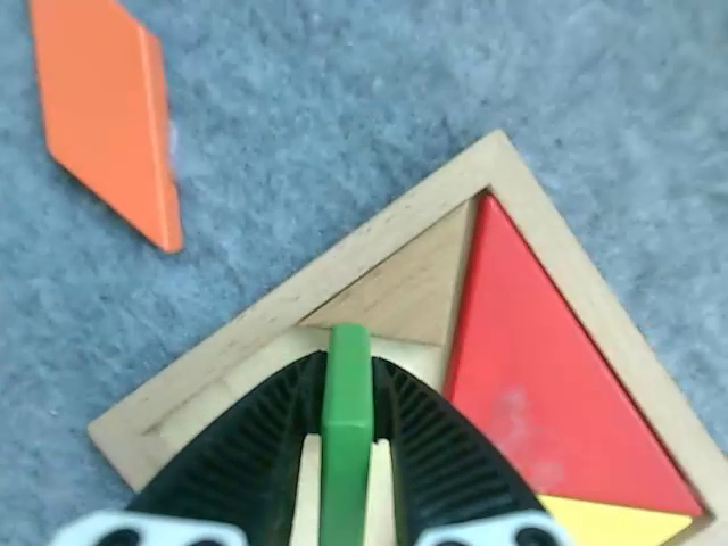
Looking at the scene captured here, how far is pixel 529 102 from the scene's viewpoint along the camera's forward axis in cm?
12.3

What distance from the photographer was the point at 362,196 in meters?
0.125

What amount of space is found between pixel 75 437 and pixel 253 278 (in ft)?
0.199

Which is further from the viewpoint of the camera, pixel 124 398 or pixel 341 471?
pixel 124 398

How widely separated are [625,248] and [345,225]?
70 millimetres

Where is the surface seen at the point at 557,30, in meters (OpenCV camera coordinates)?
(0.043, -0.058, 0.122)

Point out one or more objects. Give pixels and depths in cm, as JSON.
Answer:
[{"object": "red triangle", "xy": [546, 377], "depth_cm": 12.1}, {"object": "tray", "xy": [342, 267], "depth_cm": 11.9}]

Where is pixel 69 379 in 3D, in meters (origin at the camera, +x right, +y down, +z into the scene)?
(-0.076, 0.026, 0.128)

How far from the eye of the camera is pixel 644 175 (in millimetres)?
126

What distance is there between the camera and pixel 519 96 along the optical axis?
4.85 inches

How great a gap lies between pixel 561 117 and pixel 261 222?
77 millimetres

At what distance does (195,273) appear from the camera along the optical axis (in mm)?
126

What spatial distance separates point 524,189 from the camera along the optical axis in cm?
11.7

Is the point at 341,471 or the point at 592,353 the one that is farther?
the point at 592,353

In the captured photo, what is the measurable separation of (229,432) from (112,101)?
7.5 centimetres

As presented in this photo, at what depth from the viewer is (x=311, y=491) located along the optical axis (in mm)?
128

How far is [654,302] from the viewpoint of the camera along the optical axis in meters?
0.130
